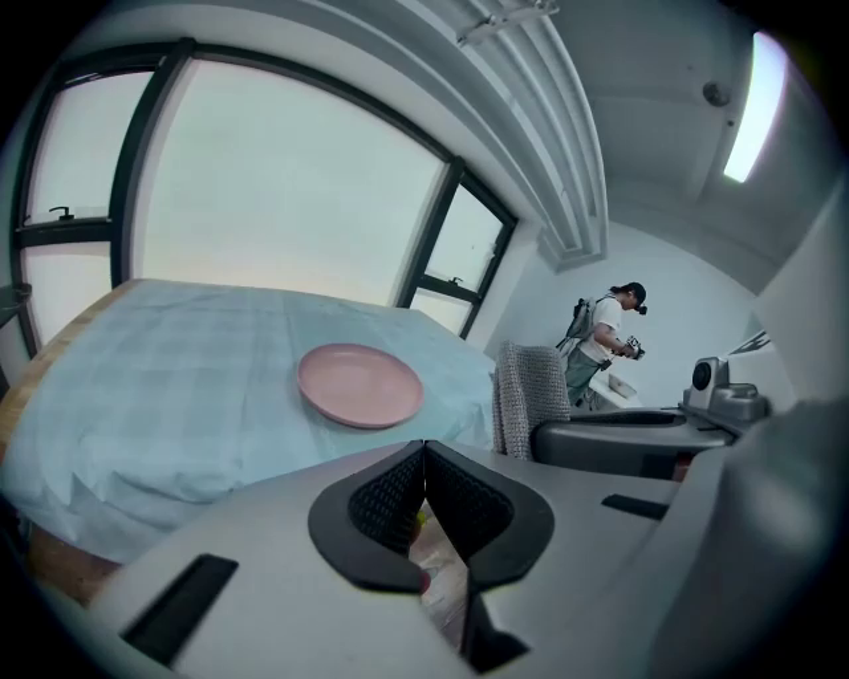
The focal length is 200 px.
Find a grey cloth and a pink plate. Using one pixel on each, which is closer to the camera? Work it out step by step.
Grey cloth: pixel (528, 385), depth ≈ 10.8 cm
Pink plate: pixel (358, 385), depth ≈ 39.3 cm
Comparison: 10.8 < 39.3
Closer: grey cloth
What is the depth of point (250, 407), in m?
0.24
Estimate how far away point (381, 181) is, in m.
0.97
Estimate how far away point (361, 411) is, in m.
0.33
